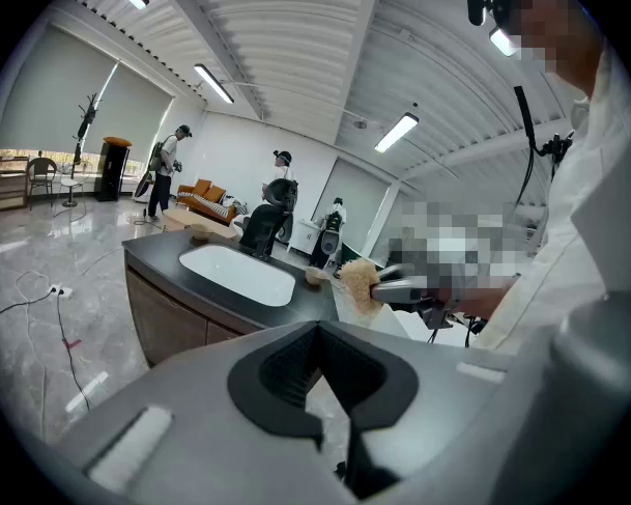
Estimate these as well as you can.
d(the point at (311, 121), the point at (294, 150)) (feet): 3
nearer item, the point at (210, 316) vs the point at (392, 321): point at (210, 316)
distance from the point at (365, 171) to the point at (378, 229) (feet): 5
point-to-point distance the point at (392, 321)–the point at (206, 278) (feet): 4
